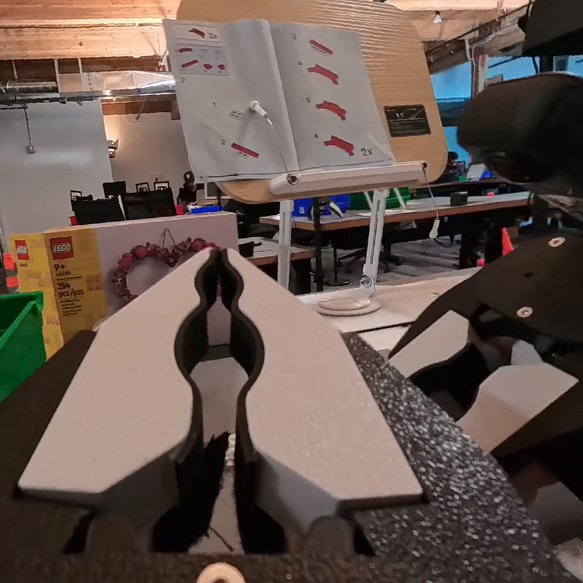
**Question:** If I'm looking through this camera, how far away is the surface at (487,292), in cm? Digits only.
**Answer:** 22.1

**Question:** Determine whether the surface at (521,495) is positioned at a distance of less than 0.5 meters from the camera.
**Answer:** Yes

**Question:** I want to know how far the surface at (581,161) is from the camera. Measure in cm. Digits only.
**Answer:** 15.8

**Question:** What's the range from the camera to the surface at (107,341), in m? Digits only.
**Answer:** 0.087

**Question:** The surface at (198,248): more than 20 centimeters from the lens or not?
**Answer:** Yes

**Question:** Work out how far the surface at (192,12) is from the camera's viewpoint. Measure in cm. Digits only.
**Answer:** 43.1

